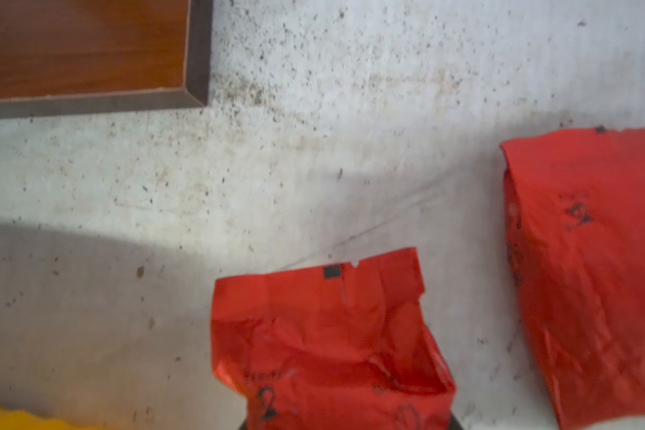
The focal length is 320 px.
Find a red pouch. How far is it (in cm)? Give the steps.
Location: (330, 357)
Edges: (247, 405), (449, 372)
Span in the image = √((449 - 247)² + (405 - 372)²) = 205 px
Physical span ≈ 4.3 cm
Distance = focal length × physical span / span in the image = 320 × 4.3 / 205 = 6.7 cm
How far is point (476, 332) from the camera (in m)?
0.117
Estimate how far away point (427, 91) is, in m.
0.129
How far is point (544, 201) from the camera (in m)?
0.098
